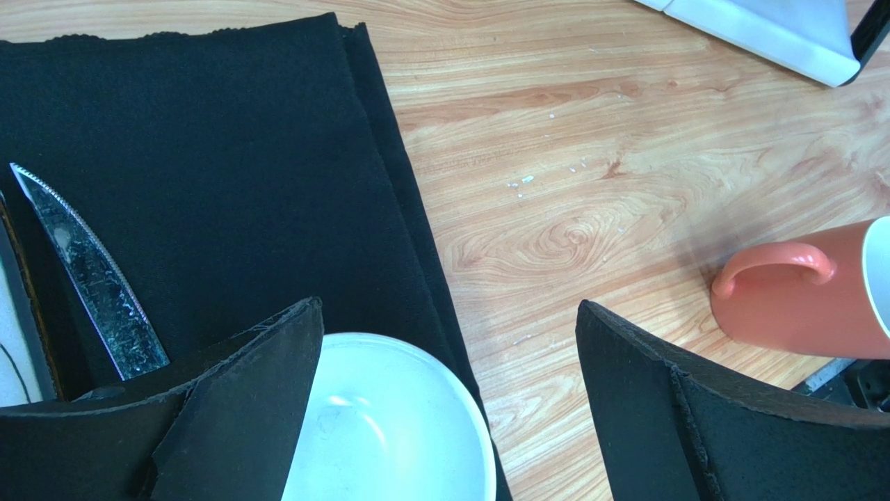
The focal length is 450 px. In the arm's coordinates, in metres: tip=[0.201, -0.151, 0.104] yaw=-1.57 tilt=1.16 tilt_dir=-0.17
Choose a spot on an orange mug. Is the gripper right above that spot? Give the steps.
Orange mug: pixel (802, 287)
Going straight down, the gripper lands at: (385, 331)
Error right in the picture ≈ 0.235 m
Error up in the picture ≈ 0.030 m
Picture right, in the arm's axes = (cos(yaw), sin(yaw)) = (cos(-1.57), sin(-1.57)) = (0.001, -1.000)
Picture up, in the arm's axes = (-sin(yaw), cos(yaw)) = (1.000, 0.001)
Move = error right * picture right + error up * picture up = 0.235 * (0.001, -1.000) + 0.030 * (1.000, 0.001) = (0.030, -0.235) m
Target = tip + move = (0.201, -0.151) + (0.030, -0.235) = (0.231, -0.386) m
Length of the move = sqrt(0.030^2 + (-0.235)^2) = 0.237 m
Lined up (within 0.02 m)? 0.237 >= 0.02, so no
